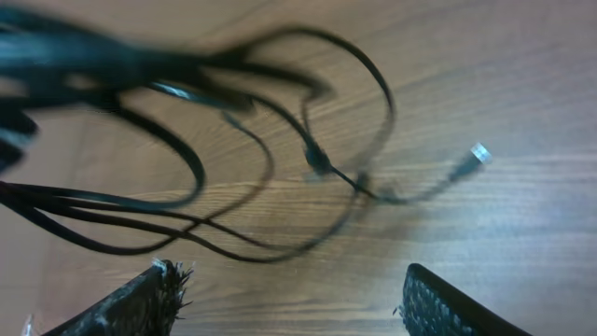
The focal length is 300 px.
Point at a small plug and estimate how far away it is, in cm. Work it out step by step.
Pixel: (478, 158)
Edges: (454, 181), (486, 149)
Size in the image = √((486 − 454)² + (181 − 149)²) = 45 px
Actual size ≈ 4.7 cm
Depth = focal length × actual size / size in the image = 300 × 4.7 / 45 = 31.3 cm
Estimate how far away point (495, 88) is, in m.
0.336
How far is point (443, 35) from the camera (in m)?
0.388
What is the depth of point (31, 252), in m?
0.786
